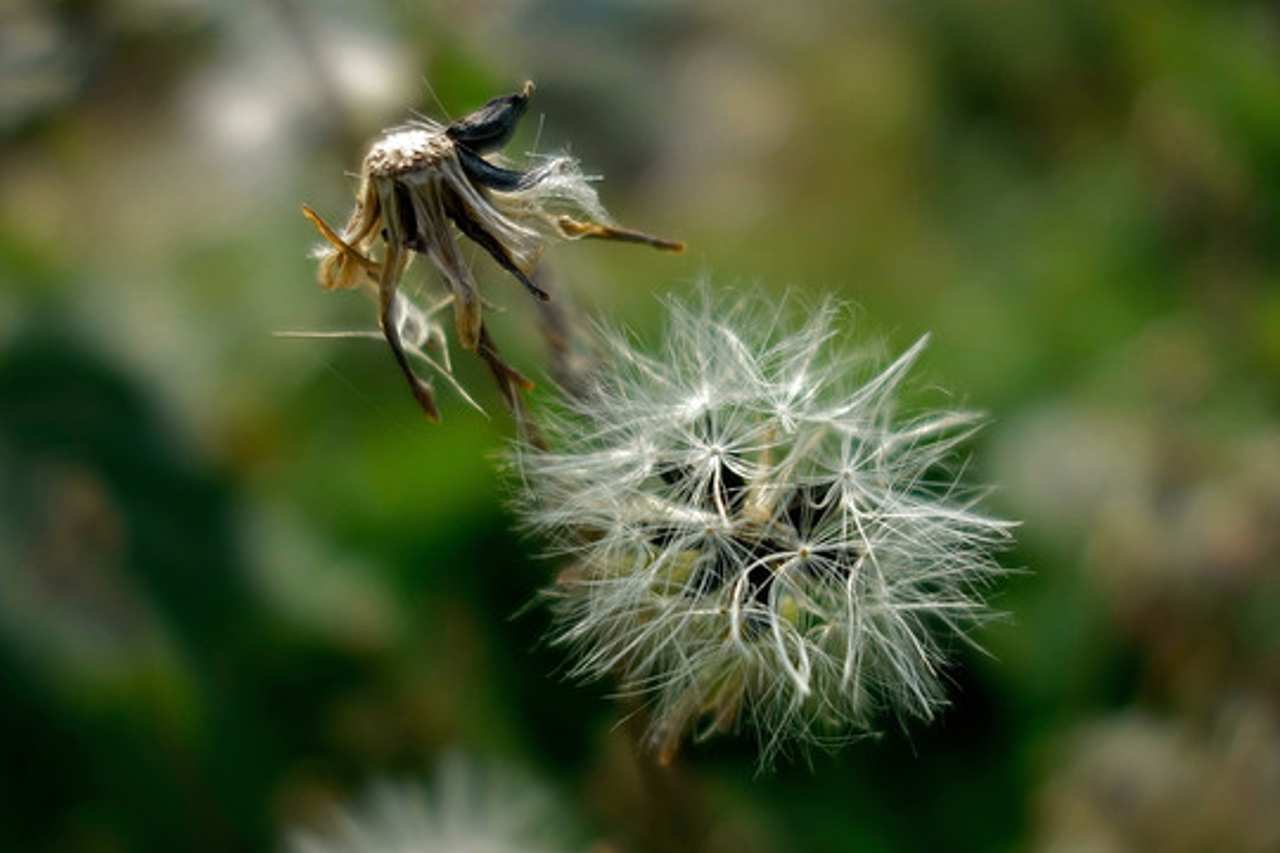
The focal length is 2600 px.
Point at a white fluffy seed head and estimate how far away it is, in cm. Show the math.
Pixel: (762, 527)
Endpoints: (572, 399), (942, 659)
Size in pixels = √((942 - 572)² + (659 - 399)²) = 452 px
True size ≈ 2.7 cm
Depth = focal length · true size / size in pixels = 2600 · 2.7 / 452 = 15.5 cm
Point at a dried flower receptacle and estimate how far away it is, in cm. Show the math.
Pixel: (465, 202)
Endpoints: (323, 278), (584, 178)
Size in pixels = √((584 - 323)² + (278 - 178)²) = 280 px
True size ≈ 1.5 cm
Depth = focal length · true size / size in pixels = 2600 · 1.5 / 280 = 13.9 cm
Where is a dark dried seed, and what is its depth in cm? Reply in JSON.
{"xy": [491, 122], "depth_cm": 14.3}
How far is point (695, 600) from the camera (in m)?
0.152
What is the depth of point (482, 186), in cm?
14.5
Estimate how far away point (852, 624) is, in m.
0.153
